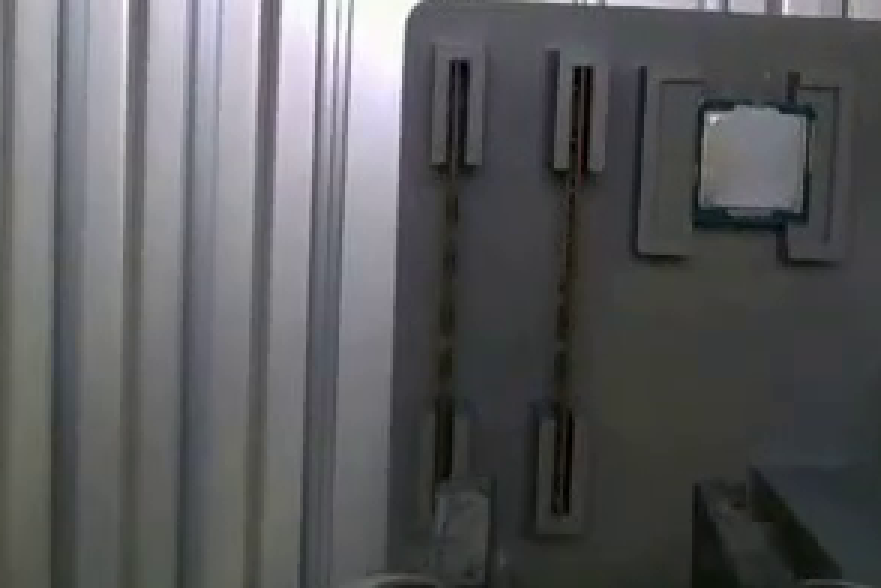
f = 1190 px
Q1. Camera distance of the square silver processor at pixel (x=756, y=142)? I need it in m. Just the number.
A1. 0.358

Q2. What gripper opening do I need for the square silver processor at pixel (x=756, y=142)? I need it in m. Just the number.
A2. 0.033

